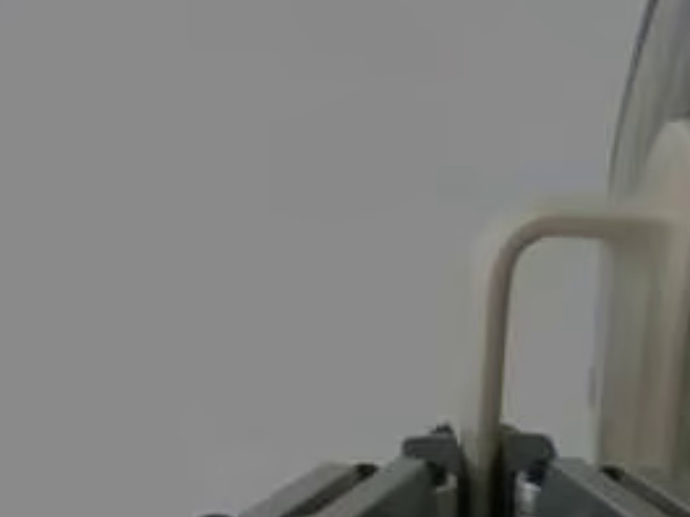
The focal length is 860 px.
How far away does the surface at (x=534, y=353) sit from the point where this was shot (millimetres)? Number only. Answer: 463
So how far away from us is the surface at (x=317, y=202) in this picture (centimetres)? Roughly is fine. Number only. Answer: 45
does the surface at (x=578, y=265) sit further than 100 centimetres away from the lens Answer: no
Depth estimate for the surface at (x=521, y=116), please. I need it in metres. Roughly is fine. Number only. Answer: 0.44
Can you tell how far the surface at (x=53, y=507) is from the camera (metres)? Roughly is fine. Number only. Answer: 0.49
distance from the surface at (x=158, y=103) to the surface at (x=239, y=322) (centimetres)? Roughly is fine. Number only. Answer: 12
